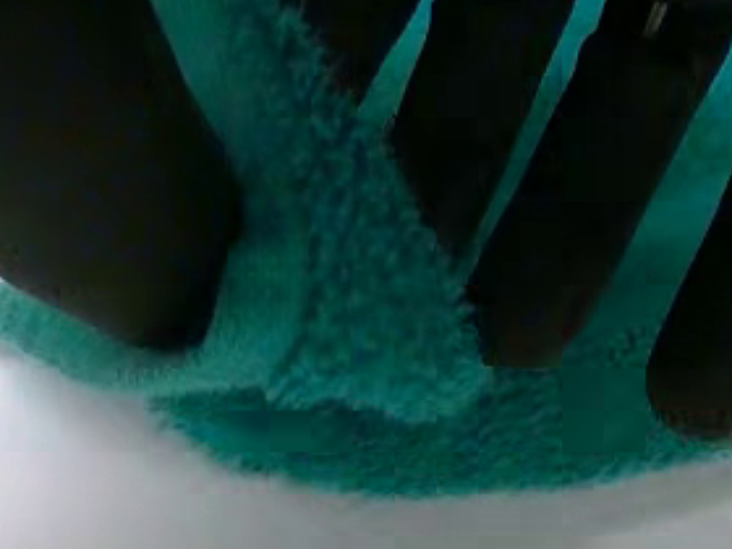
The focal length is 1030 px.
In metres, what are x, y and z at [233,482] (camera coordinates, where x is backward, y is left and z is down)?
(-0.201, 0.026, 0.041)

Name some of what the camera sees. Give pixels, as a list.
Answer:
- towel (346, 307)

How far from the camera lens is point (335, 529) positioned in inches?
7.87

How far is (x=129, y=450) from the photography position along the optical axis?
0.657 ft

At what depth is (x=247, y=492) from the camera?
0.200 meters

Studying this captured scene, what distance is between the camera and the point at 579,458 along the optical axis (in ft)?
0.683

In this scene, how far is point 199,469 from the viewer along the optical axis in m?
0.201

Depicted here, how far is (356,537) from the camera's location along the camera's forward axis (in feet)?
0.656

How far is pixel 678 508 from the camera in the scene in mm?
209

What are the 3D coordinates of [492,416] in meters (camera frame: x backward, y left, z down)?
(-0.208, -0.026, 0.029)

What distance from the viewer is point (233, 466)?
0.202 metres
